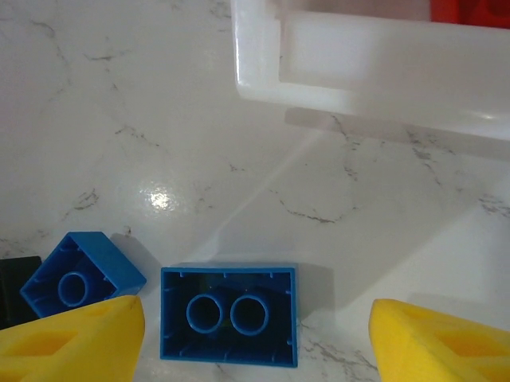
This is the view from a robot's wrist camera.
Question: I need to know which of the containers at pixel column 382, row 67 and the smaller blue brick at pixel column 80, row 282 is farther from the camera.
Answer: the smaller blue brick

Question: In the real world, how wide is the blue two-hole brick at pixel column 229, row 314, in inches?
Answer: 1.2 inches

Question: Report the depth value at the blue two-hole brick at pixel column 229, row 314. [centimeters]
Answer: 11.1 centimeters

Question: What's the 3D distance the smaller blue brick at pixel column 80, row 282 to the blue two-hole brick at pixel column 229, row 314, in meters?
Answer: 0.062 meters

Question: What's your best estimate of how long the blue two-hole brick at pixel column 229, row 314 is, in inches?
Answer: 1.9 inches

